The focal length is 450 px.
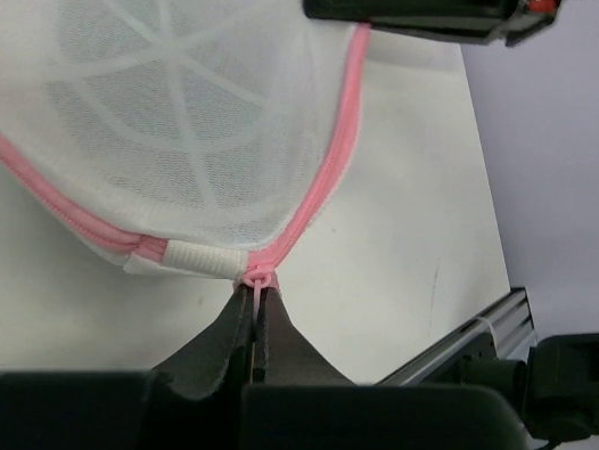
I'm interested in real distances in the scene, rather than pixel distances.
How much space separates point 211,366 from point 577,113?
2.316ft

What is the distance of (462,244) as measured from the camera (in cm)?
56.8

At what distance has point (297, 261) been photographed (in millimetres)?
335

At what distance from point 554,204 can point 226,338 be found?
0.69 m

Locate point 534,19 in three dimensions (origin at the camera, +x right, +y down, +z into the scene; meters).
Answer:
(0.087, -0.076, 0.171)

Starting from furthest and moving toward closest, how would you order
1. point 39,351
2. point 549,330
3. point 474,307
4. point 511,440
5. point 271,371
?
1. point 549,330
2. point 474,307
3. point 39,351
4. point 271,371
5. point 511,440

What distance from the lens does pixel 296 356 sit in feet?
0.28

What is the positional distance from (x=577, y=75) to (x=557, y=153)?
0.10 meters

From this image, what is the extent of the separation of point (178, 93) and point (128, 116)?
21mm

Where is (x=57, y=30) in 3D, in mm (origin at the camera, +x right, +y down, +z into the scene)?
(-93, -75, 168)

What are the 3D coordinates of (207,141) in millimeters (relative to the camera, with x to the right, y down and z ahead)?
(-36, -32, 173)

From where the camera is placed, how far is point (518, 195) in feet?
2.29

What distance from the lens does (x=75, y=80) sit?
16.8 centimetres

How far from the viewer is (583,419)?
0.38 m

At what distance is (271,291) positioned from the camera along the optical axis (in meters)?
0.14

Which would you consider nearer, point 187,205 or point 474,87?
point 187,205

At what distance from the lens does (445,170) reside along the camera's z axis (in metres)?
0.56

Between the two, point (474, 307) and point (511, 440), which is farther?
point (474, 307)

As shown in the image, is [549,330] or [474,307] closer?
[474,307]

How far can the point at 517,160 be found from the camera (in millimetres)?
692

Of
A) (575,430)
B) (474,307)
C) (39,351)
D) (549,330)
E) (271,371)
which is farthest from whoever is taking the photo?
(549,330)

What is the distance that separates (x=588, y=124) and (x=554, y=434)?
431mm

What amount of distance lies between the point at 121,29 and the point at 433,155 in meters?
0.44
